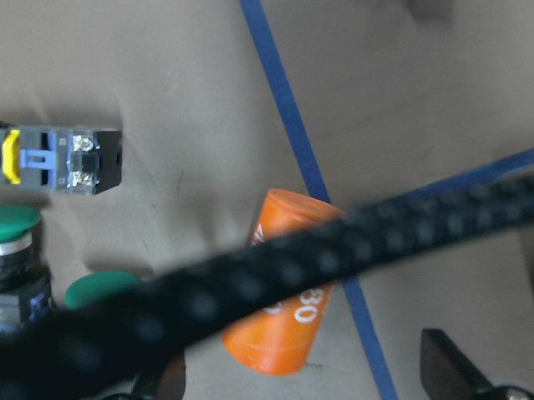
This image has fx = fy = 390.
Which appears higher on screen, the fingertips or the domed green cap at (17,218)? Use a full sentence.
In the image, the domed green cap at (17,218) appears higher than the fingertips.
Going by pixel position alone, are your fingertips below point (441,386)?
No.
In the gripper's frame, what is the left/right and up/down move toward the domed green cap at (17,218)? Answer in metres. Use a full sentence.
Aligning the claw with the domed green cap at (17,218) in the gripper frame takes 0.139 m to the left and 0.045 m up.
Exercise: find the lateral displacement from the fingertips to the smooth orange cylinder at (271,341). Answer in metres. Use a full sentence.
In the left-right direction, the smooth orange cylinder at (271,341) is displaced from the claw by 0.012 m to the left.
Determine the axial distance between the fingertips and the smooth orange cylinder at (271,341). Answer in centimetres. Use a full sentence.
Looking down the gripper's axis, the fingertips are behind the smooth orange cylinder at (271,341) by 2.7 cm.
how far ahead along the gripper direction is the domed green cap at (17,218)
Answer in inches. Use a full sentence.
The along-axis distance from the fingertips to the domed green cap at (17,218) works out to 1.5 in.
